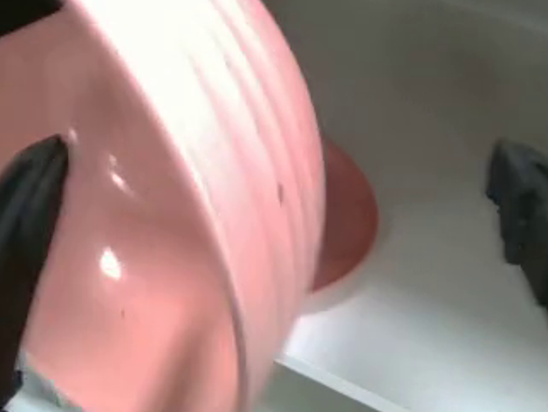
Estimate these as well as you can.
| camera depth of the spot at (48, 125) (cm) | 17.3 |
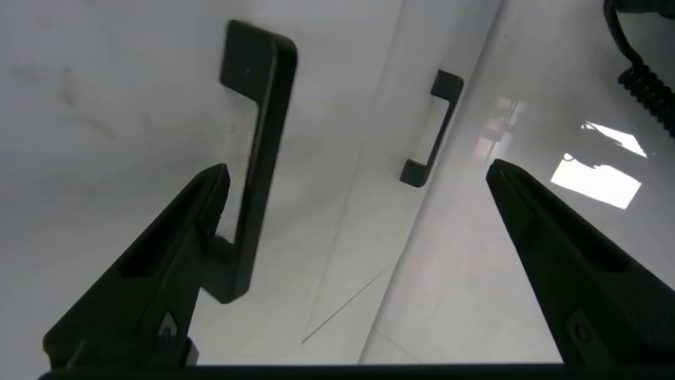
| camera depth of the black drawer handle @ (258, 158) (cm) | 11.8 |
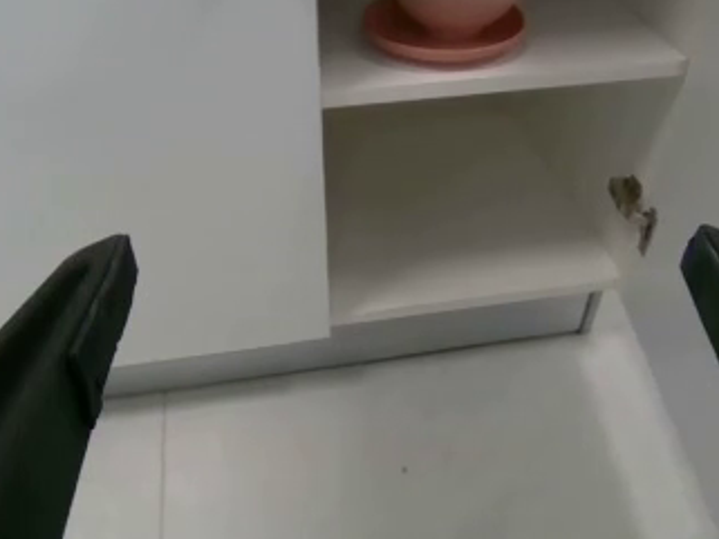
| camera depth of the spot at (316, 291) (cm) | 78.8 |
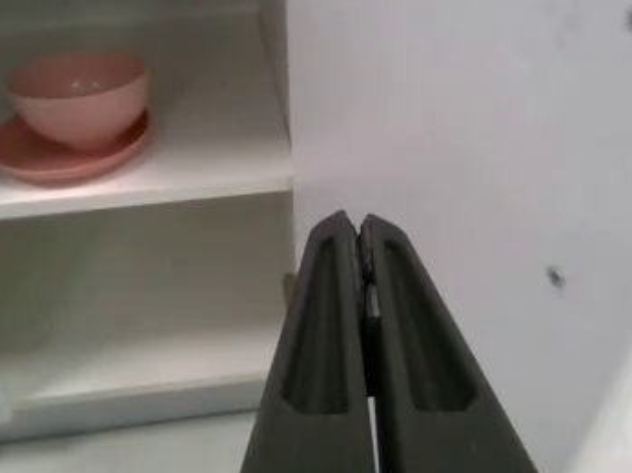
| camera depth of the spot at (31, 119) (cm) | 57.2 |
